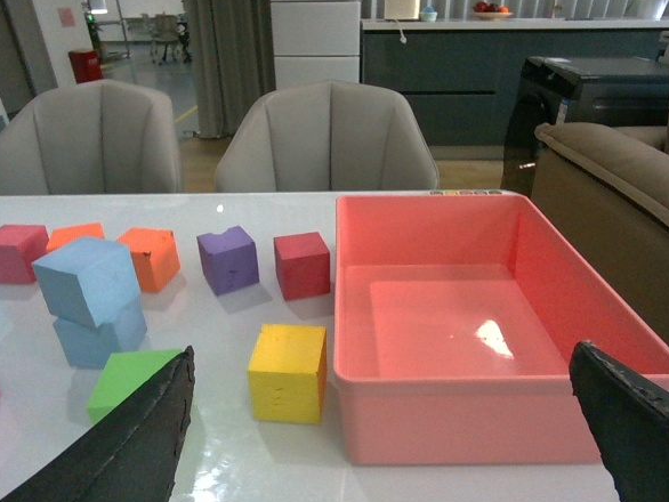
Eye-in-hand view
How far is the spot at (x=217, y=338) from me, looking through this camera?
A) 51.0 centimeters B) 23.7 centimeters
A)

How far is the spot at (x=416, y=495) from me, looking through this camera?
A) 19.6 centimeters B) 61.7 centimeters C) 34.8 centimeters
C)

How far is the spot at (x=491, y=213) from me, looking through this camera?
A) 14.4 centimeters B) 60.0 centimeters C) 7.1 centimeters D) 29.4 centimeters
B)

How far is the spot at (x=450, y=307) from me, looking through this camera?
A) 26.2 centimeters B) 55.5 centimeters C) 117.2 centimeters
B)

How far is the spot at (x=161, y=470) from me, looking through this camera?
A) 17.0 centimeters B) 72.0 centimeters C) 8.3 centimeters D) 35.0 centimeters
C)

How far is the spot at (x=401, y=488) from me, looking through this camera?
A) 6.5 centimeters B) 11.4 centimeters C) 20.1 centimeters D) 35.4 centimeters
D)

